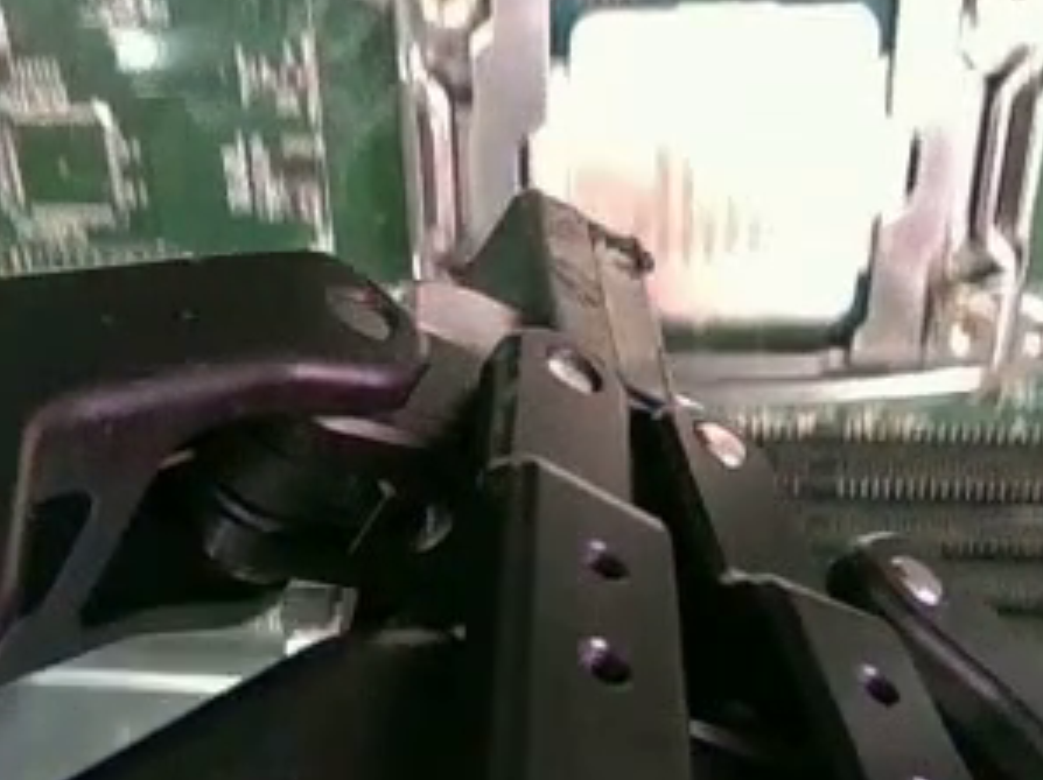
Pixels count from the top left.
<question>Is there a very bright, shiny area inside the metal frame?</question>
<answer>Yes, it looks almost white.</answer>
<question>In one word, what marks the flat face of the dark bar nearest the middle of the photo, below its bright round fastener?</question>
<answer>Holes</answer>
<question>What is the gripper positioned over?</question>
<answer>It is over a green circuit board with metal parts and rows of slots.</answer>
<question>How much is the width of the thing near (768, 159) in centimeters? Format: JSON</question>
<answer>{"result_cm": 4.9}</answer>
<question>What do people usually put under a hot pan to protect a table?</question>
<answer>A trivet or heatproof mat</answer>
